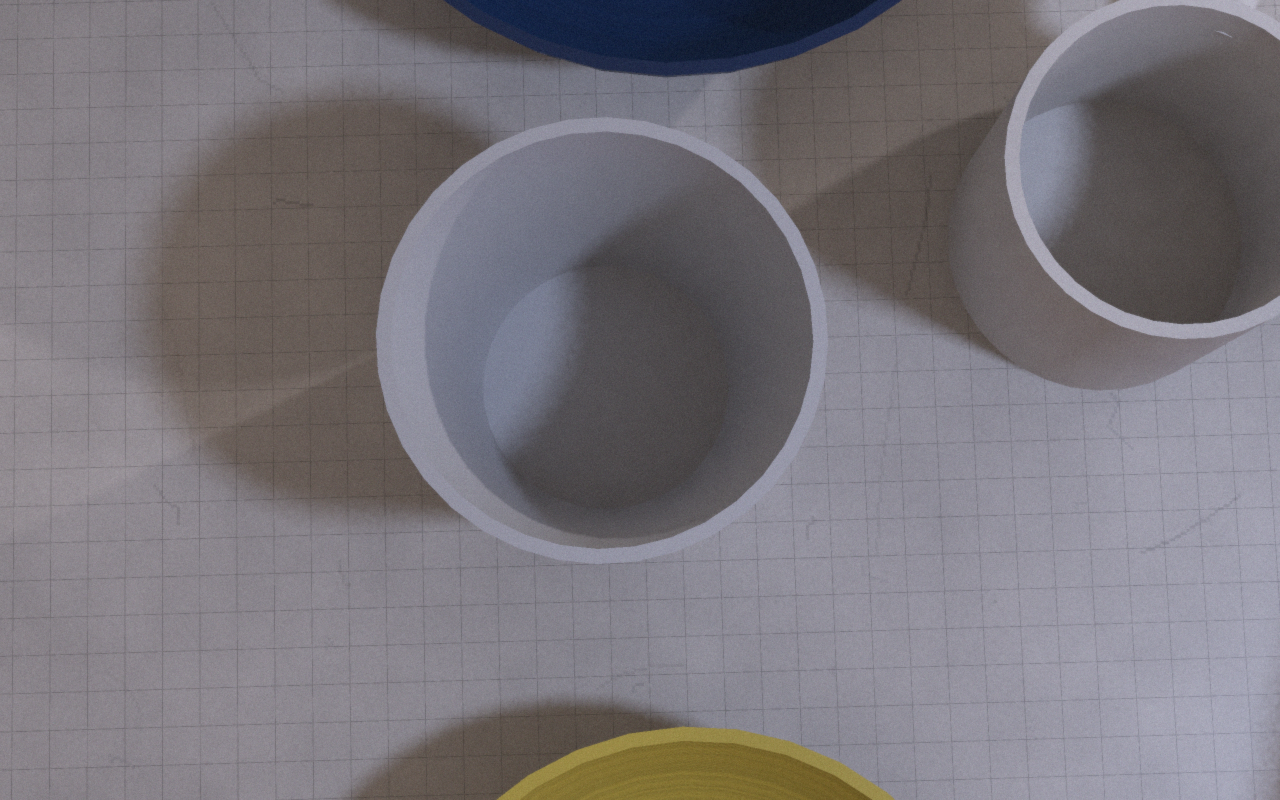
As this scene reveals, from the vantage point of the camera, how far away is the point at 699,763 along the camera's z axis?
46.8cm

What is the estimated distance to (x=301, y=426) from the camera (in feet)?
1.659

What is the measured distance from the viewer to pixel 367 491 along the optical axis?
0.504 meters

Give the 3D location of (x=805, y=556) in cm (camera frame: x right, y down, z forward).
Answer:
(3.9, 3.7, 50.2)

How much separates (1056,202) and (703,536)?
0.142 m

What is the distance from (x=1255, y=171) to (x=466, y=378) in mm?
187

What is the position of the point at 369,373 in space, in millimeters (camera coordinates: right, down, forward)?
(-64, -6, 507)

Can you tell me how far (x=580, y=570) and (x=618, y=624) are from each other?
0.051ft

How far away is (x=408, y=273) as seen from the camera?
17.13 inches

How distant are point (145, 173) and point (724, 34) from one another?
0.469ft

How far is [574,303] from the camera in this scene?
1.659 ft

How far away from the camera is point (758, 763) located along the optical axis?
46.5 cm

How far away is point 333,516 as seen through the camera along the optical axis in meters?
0.503

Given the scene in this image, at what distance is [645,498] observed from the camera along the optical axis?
50.0 cm

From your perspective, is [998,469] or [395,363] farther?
[998,469]

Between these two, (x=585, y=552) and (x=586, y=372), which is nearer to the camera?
(x=585, y=552)

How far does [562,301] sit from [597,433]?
3.3 centimetres

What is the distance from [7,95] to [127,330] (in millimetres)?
65

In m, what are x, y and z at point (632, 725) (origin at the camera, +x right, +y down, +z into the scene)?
(-0.002, 0.076, 0.497)

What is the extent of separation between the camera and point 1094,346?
1.496ft
